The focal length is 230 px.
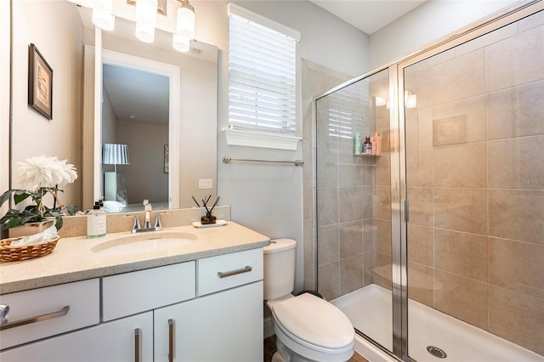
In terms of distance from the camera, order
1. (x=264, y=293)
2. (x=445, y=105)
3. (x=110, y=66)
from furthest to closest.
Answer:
(x=445, y=105) → (x=264, y=293) → (x=110, y=66)

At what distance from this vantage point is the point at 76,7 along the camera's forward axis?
3.75ft

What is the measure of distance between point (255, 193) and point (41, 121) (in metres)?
1.16

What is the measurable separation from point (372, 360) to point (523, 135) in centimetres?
167

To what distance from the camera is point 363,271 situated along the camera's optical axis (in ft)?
6.84

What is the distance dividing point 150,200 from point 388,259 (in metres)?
1.77

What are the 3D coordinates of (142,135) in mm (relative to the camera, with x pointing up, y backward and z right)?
(255, -1280, -728)

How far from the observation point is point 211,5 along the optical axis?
1.48 metres

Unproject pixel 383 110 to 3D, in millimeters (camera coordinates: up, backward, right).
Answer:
(581, -1890, 926)

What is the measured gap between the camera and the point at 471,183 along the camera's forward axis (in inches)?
63.5

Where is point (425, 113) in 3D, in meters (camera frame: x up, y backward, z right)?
(0.54, -1.82, 1.22)

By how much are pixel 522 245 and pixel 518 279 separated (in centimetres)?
22

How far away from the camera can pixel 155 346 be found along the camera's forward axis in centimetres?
80

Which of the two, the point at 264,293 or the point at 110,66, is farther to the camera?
the point at 264,293

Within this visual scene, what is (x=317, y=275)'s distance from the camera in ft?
6.48

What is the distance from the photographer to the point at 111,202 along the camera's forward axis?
1.22 metres

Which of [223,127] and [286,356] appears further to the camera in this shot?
[223,127]

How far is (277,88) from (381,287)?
1.86 m

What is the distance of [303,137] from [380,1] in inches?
51.6

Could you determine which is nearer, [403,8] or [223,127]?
[223,127]

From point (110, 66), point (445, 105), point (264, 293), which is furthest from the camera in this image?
point (445, 105)

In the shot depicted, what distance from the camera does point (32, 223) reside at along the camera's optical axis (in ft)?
2.80

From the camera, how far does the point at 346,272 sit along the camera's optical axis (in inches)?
81.1
